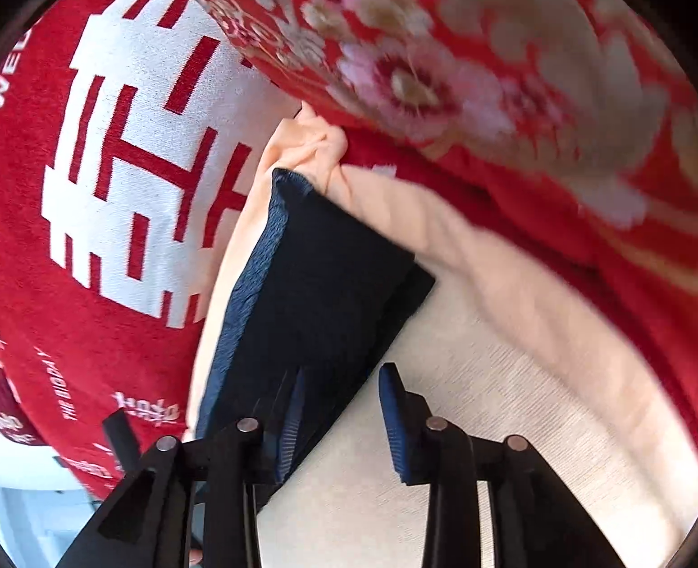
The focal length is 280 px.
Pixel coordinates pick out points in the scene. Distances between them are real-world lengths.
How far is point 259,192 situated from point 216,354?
0.173 meters

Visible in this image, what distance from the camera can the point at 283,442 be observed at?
72mm

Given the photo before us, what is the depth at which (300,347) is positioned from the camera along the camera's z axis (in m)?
0.180

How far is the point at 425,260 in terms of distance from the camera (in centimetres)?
13.2

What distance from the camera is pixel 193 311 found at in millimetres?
306

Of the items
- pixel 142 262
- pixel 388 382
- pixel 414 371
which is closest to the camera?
pixel 388 382

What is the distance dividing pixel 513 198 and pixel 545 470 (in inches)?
3.47

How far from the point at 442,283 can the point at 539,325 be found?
5.1 centimetres

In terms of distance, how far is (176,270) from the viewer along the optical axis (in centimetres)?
26.0

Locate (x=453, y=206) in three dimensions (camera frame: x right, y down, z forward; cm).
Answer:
(4.6, -3.4, 11.2)

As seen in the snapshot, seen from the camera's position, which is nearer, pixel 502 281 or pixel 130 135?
pixel 502 281

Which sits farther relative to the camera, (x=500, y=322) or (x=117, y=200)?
(x=117, y=200)

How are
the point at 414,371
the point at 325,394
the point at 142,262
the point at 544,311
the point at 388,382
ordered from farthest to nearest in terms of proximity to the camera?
the point at 142,262, the point at 325,394, the point at 414,371, the point at 388,382, the point at 544,311

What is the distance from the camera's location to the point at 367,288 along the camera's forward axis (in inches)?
5.68

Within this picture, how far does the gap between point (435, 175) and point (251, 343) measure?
186 mm

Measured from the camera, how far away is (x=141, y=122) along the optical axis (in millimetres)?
163

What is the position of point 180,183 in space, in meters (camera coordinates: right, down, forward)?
(-0.154, -0.095, 0.211)

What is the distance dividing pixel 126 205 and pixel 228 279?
5.52 inches

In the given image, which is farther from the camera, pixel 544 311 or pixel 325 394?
pixel 325 394

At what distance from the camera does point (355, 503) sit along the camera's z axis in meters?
0.135

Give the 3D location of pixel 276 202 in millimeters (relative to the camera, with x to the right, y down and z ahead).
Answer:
(-54, -61, 196)

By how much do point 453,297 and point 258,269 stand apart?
147mm

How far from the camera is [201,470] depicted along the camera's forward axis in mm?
61
